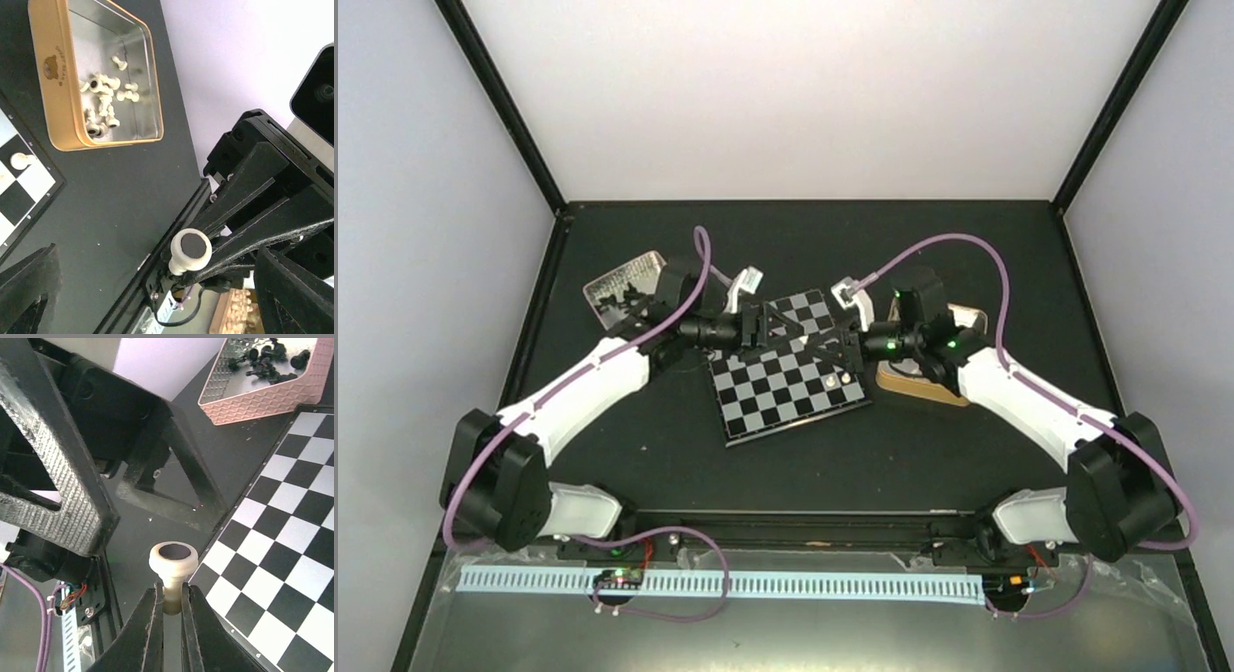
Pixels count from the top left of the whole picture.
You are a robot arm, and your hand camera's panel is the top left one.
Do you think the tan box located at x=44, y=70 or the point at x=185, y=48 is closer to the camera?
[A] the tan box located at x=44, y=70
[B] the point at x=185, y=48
[A]
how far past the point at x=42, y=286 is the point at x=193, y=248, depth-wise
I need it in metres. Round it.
0.03 m
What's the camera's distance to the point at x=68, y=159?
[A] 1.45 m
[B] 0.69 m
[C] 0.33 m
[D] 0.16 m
[C]
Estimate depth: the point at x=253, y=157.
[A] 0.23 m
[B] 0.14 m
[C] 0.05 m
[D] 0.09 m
[B]
